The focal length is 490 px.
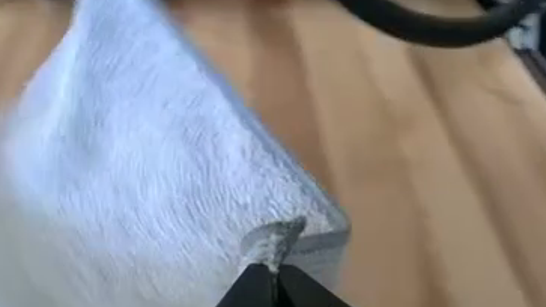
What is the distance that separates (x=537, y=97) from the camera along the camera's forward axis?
1.307ft

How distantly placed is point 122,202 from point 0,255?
7.0cm

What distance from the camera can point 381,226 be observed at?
0.952ft

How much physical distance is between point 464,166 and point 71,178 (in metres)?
0.249

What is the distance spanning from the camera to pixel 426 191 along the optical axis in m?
0.314

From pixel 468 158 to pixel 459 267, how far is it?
0.304 ft

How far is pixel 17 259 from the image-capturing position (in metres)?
0.239

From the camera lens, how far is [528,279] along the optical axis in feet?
0.894

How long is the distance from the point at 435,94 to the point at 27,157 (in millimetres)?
295

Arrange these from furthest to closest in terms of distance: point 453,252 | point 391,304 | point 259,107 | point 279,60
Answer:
point 279,60 → point 259,107 → point 453,252 → point 391,304

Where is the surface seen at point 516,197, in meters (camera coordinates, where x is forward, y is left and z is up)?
(0.317, -0.153, -0.029)

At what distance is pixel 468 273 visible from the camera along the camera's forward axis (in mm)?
271

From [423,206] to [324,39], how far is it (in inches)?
7.50

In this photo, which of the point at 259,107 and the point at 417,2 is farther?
the point at 417,2

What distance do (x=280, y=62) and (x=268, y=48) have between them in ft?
0.071

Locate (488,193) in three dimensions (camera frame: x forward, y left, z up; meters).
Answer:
(0.318, -0.135, -0.026)

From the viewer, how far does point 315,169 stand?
0.320 m

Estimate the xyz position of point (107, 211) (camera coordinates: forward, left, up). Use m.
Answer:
(0.250, 0.087, -0.030)

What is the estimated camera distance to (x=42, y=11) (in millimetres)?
435

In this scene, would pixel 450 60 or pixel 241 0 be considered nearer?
pixel 450 60

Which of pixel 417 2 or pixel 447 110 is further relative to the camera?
pixel 417 2

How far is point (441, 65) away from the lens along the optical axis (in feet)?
1.380

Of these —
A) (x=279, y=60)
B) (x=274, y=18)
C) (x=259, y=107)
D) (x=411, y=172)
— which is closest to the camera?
(x=411, y=172)
